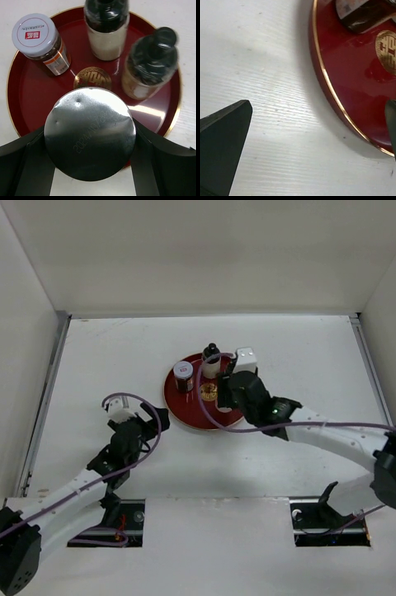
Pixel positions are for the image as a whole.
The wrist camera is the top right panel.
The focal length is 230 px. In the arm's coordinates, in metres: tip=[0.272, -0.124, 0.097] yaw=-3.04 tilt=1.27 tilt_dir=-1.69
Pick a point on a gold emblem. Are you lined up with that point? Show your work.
Gold emblem: at (392, 51)
Where the gripper would land if lowered straight down: (267, 120)
Offset right in the picture ≈ 0.180 m
Offset up in the picture ≈ 0.114 m
Picture right, in the arm's axes = (cos(yaw), sin(yaw)) = (cos(-3.04), sin(-3.04)) = (-0.995, -0.101)
Picture up, in the arm's axes = (-sin(yaw), cos(yaw)) = (0.101, -0.995)
Move = offset right × picture right + offset up × picture up = 0.180 × (-0.995, -0.101) + 0.114 × (0.101, -0.995) = (-0.168, -0.132) m
Goal = tip + move = (0.272, -0.124) + (-0.168, -0.132) = (0.104, -0.256) m
Length of the move = √((-0.168)² + (-0.132)²) = 0.214 m
Lined up (within 0.02 m)? 0.214 ≥ 0.02, so no
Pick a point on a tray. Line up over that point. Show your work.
Tray: at (346, 71)
Where the gripper would land if lowered straight down: (267, 120)
Offset right in the picture ≈ 0.093 m
Offset up in the picture ≈ 0.067 m
Picture right, in the arm's axes = (cos(yaw), sin(yaw)) = (cos(-3.04), sin(-3.04)) = (-0.995, -0.101)
Picture up, in the arm's axes = (-sin(yaw), cos(yaw)) = (0.101, -0.995)
Move = offset right × picture right + offset up × picture up = 0.093 × (-0.995, -0.101) + 0.067 × (0.101, -0.995) = (-0.086, -0.076) m
Goal = tip + move = (0.272, -0.124) + (-0.086, -0.076) = (0.186, -0.200) m
Length of the move = √((-0.086)² + (-0.076)²) = 0.115 m
Lined up already (within 0.02 m)? 0.115 ≥ 0.02, so no
